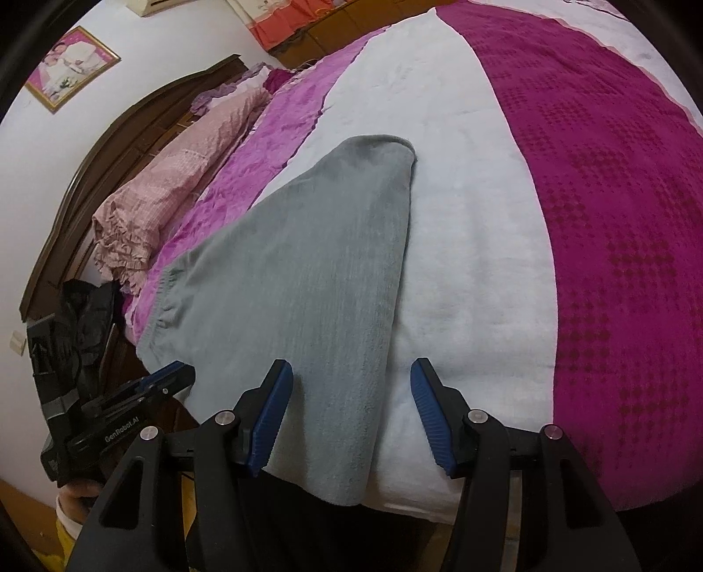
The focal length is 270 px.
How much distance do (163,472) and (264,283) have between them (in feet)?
0.461

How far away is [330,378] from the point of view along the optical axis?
115mm

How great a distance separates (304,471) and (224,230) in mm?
217

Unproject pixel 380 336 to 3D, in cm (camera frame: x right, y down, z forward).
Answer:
(1.2, 1.8, 11.2)

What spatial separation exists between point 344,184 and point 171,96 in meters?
1.725

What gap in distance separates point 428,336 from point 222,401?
0.143 m

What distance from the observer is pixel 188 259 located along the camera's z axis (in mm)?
269

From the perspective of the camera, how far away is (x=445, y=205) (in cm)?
12.4

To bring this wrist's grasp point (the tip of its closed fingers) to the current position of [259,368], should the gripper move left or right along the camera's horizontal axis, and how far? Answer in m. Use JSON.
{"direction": "left", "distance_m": 0.055}

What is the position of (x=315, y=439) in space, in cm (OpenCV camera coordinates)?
(-1.6, 6.3, 10.6)

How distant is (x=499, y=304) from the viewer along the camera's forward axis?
9.2cm

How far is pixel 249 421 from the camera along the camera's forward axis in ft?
0.239

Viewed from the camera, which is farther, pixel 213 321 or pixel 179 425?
pixel 179 425

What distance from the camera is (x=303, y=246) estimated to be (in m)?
0.164

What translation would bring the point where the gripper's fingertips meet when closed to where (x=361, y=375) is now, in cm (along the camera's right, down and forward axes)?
(0.3, -0.3, -2.1)

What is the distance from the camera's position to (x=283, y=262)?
0.560ft

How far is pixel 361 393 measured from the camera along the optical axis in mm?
105

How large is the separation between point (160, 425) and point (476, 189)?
1051 millimetres

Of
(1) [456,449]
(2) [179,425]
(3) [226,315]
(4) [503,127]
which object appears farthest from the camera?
(2) [179,425]

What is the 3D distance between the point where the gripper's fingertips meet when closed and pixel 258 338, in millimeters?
66

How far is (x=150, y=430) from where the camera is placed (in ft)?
0.197

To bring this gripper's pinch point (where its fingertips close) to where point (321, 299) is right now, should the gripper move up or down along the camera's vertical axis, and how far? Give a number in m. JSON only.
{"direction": "up", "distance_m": 0.034}

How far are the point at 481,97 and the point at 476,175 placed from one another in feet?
0.355

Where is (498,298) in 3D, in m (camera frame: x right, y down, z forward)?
(0.057, 0.001, 0.093)

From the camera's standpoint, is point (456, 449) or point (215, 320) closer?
point (456, 449)

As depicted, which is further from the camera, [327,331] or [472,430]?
[327,331]

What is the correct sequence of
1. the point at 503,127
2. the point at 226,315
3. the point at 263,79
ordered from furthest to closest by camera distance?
1. the point at 263,79
2. the point at 226,315
3. the point at 503,127
